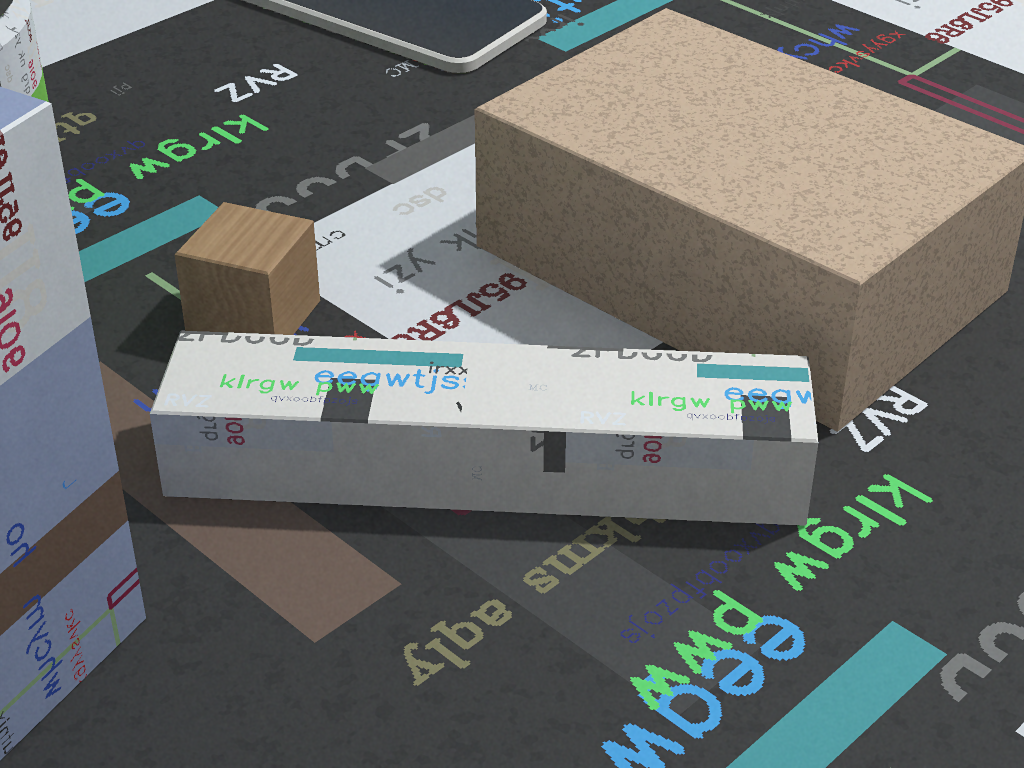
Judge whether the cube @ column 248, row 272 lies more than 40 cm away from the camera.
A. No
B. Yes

B

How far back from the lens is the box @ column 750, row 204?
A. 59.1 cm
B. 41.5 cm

A

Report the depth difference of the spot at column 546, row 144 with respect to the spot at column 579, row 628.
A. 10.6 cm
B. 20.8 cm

A

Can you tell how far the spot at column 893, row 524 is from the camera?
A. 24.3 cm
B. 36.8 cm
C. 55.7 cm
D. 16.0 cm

C

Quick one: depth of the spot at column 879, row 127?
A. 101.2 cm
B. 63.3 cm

B

